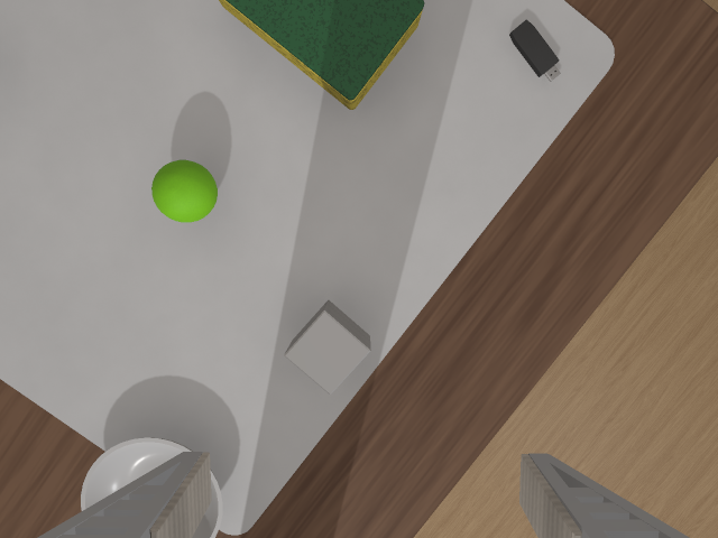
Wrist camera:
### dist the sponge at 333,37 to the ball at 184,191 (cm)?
About 12.8cm

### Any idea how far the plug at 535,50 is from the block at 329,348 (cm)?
About 23.3cm

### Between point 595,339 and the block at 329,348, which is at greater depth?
Point 595,339

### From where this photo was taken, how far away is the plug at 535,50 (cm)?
About 30.9cm

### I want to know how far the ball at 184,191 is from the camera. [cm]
About 28.8cm

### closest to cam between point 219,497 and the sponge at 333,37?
The sponge at 333,37

